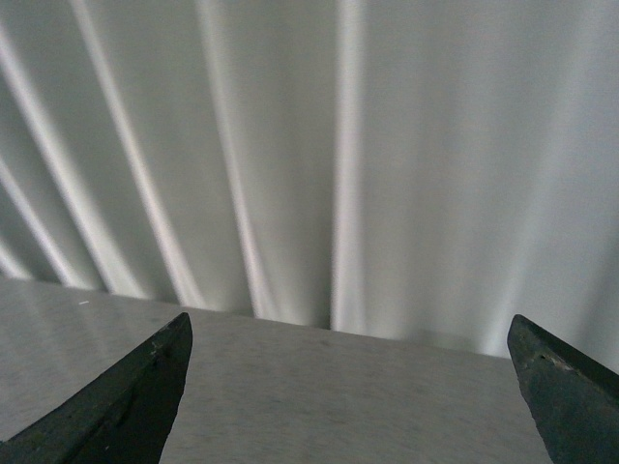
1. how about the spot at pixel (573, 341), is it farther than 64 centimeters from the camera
No
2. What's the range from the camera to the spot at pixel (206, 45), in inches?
Close to 14.2 inches.
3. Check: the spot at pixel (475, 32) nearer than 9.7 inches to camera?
No
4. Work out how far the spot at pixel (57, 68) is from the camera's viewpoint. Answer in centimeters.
That's 43.5 centimeters.
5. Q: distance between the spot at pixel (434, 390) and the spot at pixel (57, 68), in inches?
The distance is about 22.9 inches.
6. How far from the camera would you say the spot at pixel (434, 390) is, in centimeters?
About 46.6 centimeters from the camera.
